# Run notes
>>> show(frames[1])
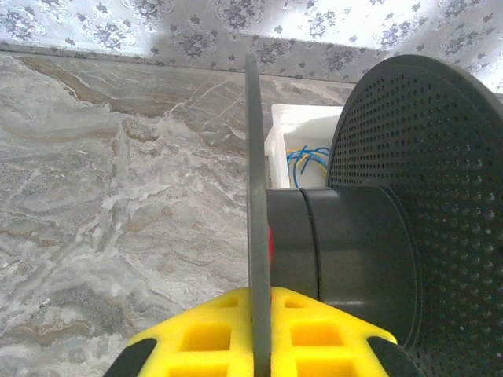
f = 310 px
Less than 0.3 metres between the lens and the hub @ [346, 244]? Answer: yes
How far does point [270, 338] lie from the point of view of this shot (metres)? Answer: 0.062 metres
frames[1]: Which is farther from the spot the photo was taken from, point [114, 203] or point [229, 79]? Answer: point [229, 79]
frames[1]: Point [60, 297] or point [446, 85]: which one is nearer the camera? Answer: point [446, 85]
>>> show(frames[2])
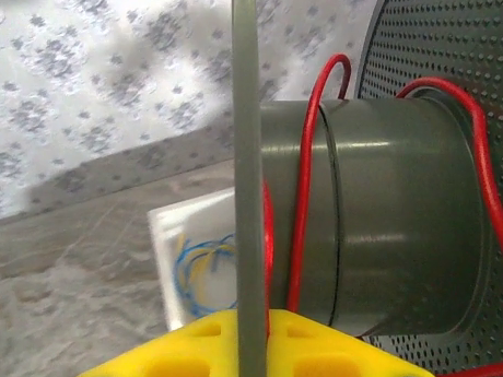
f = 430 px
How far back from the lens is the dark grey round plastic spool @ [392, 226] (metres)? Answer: 0.113 metres
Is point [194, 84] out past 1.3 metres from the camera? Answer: no
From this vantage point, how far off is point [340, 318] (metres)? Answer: 0.120 metres
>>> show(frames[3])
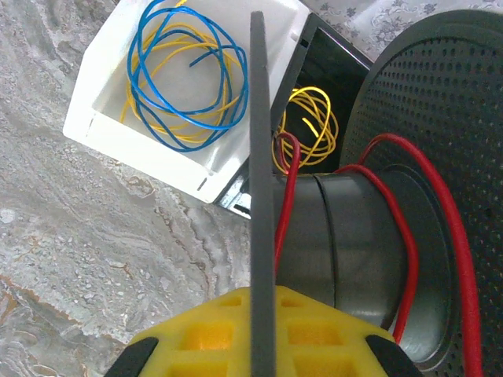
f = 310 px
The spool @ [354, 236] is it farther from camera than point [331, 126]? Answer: no
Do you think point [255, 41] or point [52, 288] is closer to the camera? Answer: point [255, 41]
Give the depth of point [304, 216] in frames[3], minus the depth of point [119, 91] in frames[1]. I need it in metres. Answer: -0.327 metres
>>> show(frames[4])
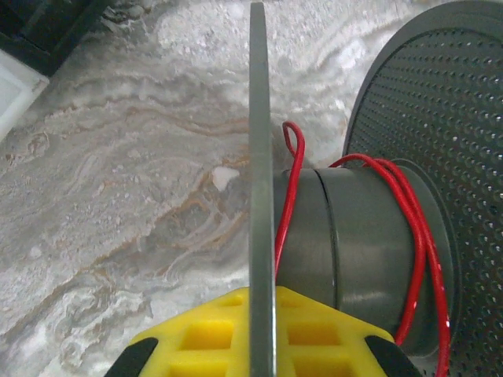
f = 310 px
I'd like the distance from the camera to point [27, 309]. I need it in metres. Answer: 0.272 metres
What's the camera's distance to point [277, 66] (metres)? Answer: 0.234 metres
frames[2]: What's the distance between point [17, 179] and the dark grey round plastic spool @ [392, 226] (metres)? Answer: 0.565 metres
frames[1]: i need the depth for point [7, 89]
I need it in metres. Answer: 0.412 metres
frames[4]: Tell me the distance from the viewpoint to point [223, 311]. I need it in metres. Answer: 0.075 metres
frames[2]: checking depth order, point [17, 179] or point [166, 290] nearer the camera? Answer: point [166, 290]
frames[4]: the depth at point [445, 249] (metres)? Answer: 0.110 metres
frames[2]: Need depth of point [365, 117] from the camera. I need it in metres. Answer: 0.125 metres
